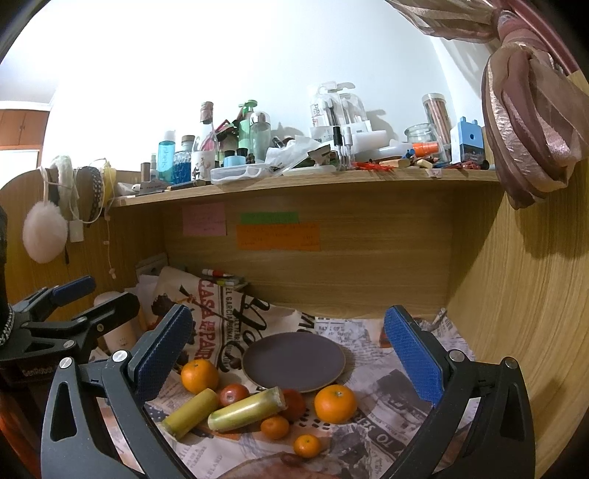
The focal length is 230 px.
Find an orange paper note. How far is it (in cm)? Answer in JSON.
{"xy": [297, 237], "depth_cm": 52.2}
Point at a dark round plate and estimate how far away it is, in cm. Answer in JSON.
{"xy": [301, 361], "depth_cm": 40.5}
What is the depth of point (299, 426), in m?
0.245
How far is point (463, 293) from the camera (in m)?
0.351
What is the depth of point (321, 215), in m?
0.498
